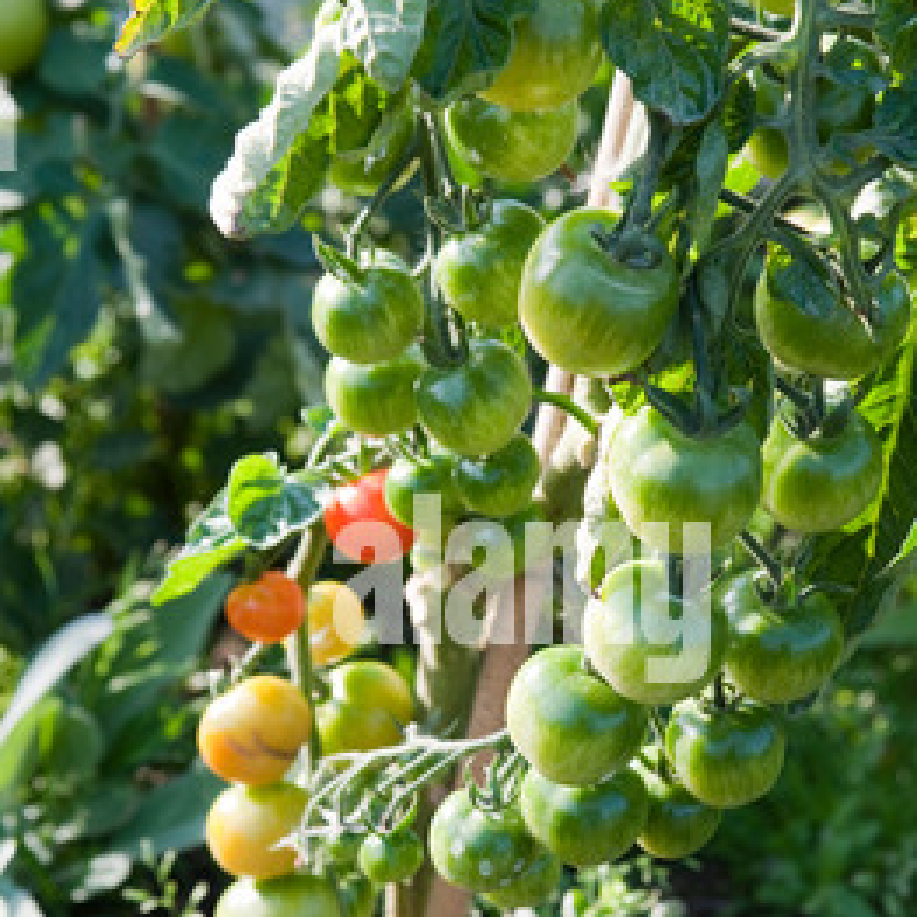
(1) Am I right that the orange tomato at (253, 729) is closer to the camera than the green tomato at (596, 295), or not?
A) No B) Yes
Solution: A) No
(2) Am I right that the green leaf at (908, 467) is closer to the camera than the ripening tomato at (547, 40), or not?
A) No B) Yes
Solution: A) No
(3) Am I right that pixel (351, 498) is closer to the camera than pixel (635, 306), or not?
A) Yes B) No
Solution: B) No
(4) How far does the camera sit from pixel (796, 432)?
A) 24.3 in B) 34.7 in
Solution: A) 24.3 in
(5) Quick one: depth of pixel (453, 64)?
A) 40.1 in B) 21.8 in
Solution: B) 21.8 in
